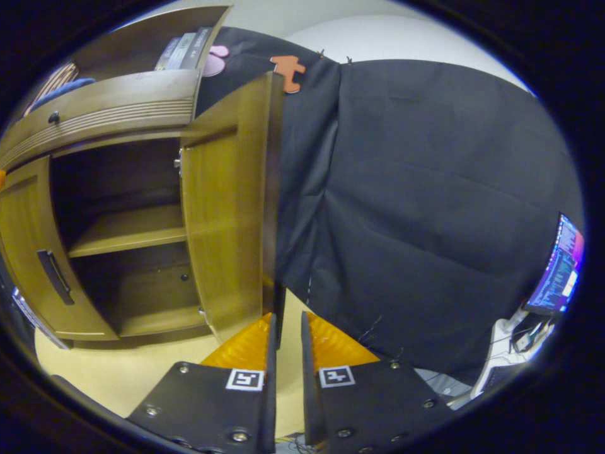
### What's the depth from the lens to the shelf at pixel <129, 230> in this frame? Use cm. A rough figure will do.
31 centimeters.

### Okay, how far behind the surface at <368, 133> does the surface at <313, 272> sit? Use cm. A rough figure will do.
46 centimeters.

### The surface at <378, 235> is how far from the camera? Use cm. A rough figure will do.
79 centimeters.

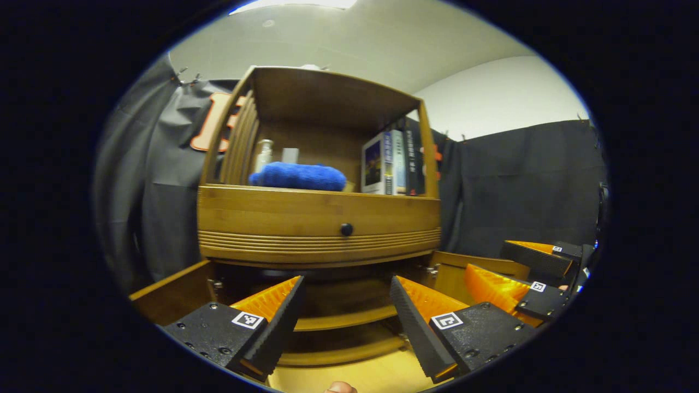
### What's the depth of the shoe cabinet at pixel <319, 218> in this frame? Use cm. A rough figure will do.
28 centimeters.

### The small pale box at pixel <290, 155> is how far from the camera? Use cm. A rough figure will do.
55 centimeters.

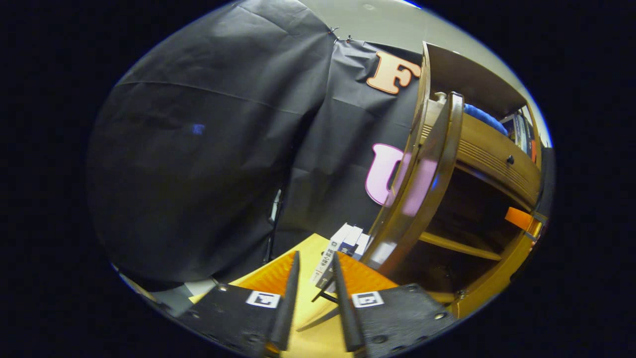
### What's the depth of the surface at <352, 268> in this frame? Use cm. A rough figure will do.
10 centimeters.

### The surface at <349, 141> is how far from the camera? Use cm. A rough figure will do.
62 centimeters.

